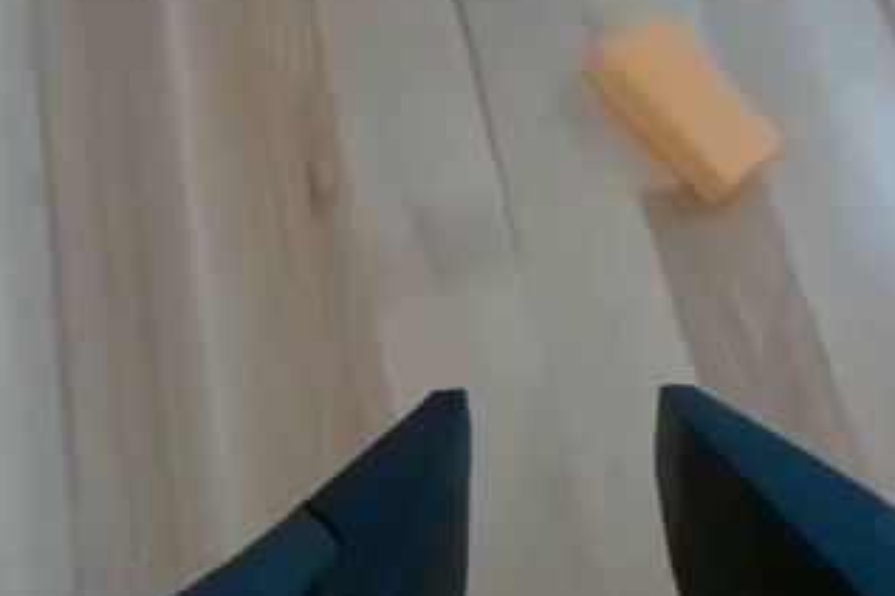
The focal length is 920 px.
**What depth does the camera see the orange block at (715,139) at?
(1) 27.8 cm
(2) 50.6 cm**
(1) 27.8 cm

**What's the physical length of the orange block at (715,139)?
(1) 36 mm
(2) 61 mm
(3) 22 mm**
(2) 61 mm

